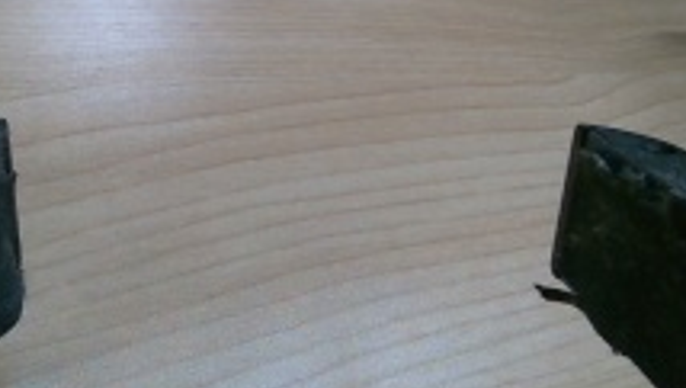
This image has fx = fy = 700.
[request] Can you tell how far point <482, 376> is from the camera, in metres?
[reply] 0.149 metres
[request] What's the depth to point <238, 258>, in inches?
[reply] 5.6 inches
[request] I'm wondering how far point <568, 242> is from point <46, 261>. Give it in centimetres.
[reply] 8.8 centimetres
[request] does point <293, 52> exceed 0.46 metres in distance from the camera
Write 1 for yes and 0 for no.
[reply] 0
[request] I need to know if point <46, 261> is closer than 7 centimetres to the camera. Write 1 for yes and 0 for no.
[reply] 0
